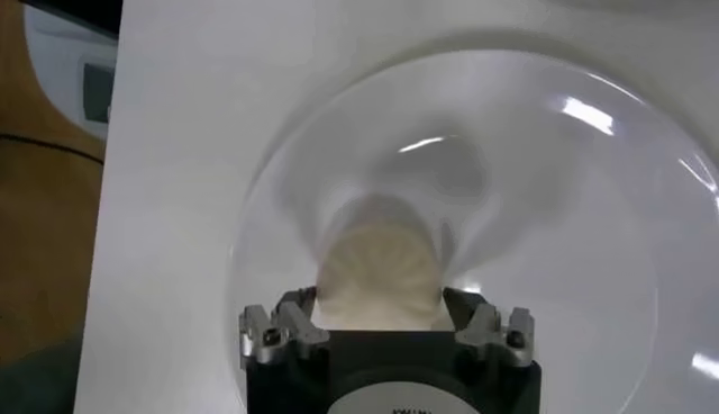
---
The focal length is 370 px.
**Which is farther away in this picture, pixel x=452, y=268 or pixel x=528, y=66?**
It would be pixel x=452, y=268.

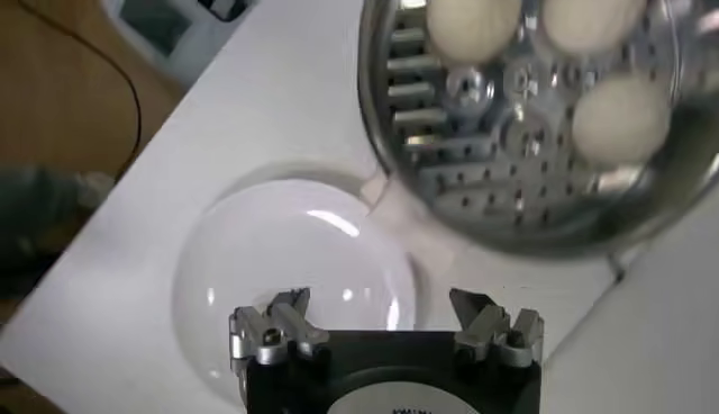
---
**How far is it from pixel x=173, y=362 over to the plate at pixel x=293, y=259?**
I'd say 21.8 cm.

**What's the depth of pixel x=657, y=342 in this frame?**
50.0 cm or so.

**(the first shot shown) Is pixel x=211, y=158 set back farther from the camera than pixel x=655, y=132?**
Yep

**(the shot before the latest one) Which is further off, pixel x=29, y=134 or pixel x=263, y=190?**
Pixel x=29, y=134, it's more distant.

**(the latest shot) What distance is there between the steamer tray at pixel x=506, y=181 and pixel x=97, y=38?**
About 143.7 cm, straight-line.

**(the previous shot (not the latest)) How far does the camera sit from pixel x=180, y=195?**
Looks like 26.0 cm.

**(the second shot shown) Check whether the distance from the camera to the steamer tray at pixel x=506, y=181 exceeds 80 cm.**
Nope

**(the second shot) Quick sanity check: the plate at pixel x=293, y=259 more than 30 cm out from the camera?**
Yep

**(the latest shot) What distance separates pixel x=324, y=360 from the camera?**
It's about 14.3 cm away.

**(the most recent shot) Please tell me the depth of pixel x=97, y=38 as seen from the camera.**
About 120.5 cm from the camera.

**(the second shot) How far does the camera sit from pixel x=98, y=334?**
48.7 cm, roughly.

